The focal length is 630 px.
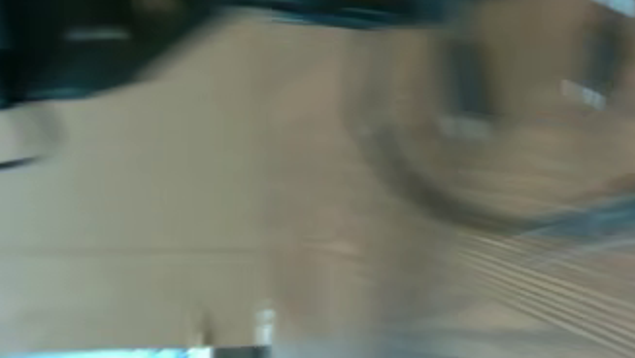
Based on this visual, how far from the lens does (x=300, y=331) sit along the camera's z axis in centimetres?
71.5

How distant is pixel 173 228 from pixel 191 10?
71.9 centimetres

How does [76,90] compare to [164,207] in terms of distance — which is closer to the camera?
[76,90]

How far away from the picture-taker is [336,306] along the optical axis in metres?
0.567

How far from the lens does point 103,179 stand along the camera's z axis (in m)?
0.872

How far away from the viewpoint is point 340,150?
0.556 meters

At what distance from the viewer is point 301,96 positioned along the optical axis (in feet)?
2.324

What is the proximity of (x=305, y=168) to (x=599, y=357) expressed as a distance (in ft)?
1.608

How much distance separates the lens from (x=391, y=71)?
43.8cm

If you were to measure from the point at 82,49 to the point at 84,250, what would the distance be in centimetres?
71.9

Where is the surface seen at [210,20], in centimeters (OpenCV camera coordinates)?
(-3.6, -5.3, 21.6)

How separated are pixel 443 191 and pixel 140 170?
0.617 metres

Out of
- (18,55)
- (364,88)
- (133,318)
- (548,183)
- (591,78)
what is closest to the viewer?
(18,55)

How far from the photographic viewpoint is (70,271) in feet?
2.848

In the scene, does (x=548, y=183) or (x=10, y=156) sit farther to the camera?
(x=10, y=156)

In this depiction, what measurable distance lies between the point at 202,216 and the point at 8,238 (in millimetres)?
258

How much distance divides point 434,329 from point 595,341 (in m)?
0.143

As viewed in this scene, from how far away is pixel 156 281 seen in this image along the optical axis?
0.901m

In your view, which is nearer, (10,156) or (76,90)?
(76,90)

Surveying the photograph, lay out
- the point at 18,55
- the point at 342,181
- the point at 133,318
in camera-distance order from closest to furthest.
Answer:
1. the point at 18,55
2. the point at 342,181
3. the point at 133,318

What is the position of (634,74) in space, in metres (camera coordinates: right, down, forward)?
(0.108, -0.035, 0.213)

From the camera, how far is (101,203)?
2.864ft

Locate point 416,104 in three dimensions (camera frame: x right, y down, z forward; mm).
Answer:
(62, -46, 395)
